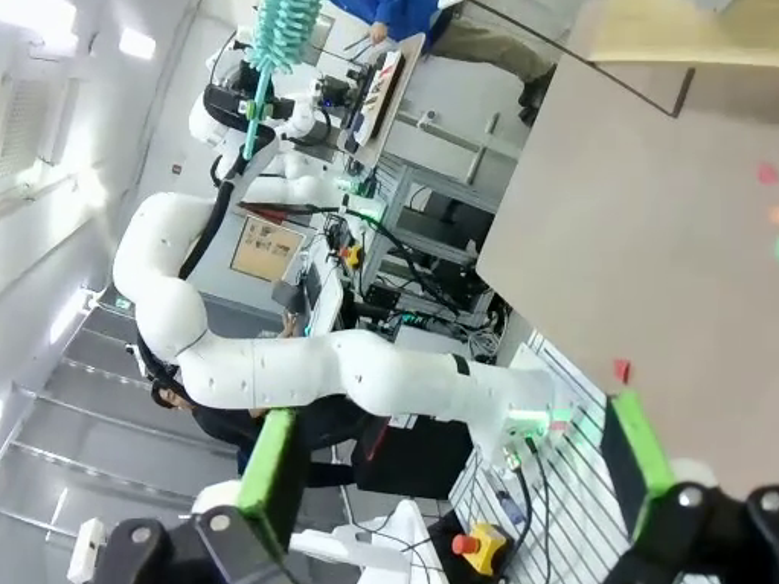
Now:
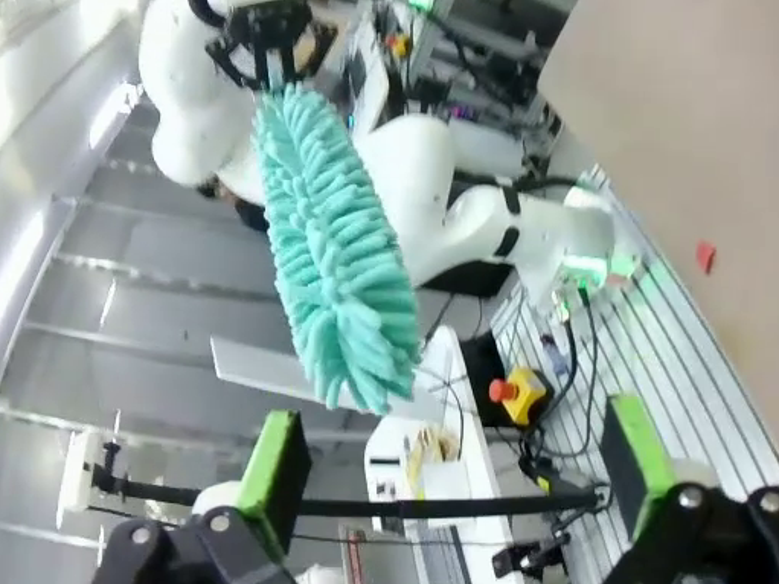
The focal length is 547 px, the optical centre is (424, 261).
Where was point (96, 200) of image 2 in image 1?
[55, 397]
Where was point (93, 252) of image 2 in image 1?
[50, 447]
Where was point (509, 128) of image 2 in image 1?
[456, 333]
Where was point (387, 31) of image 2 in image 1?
[341, 244]
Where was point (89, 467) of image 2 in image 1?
[94, 546]
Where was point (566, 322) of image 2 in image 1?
[517, 470]
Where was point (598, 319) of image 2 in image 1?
[546, 466]
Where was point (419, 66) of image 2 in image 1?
[371, 276]
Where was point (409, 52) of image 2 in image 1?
[361, 262]
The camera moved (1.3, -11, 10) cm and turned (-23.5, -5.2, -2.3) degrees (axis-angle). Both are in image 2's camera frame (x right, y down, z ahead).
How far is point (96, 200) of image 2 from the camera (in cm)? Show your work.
Same point in image 1: (55, 397)
Lens distortion: too large to triangulate
Estimated depth ≈ 349.8 cm
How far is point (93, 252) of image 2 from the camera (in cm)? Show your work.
Same point in image 1: (50, 447)
Lens distortion: too large to triangulate
Estimated depth ≈ 317.5 cm
